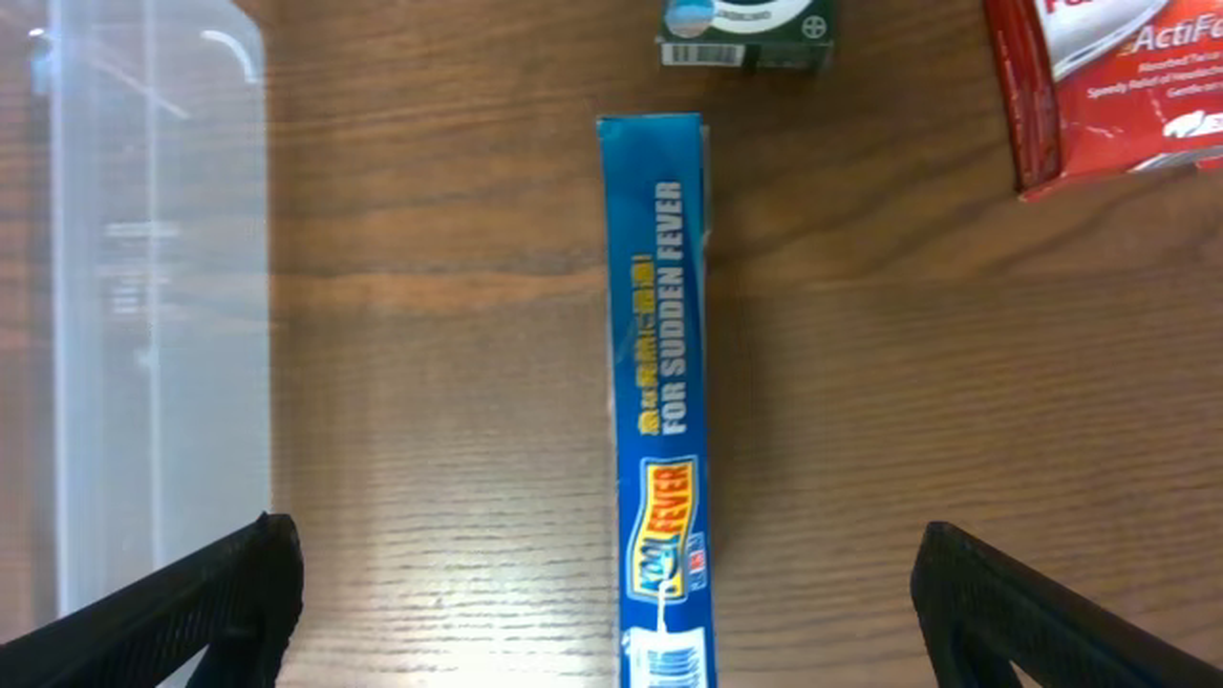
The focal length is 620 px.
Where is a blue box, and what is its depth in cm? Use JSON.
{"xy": [660, 383], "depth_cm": 14.4}
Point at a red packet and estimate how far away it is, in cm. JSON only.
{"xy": [1118, 86], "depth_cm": 20.0}
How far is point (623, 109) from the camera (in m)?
0.25
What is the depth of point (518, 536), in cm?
25.4
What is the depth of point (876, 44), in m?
0.24
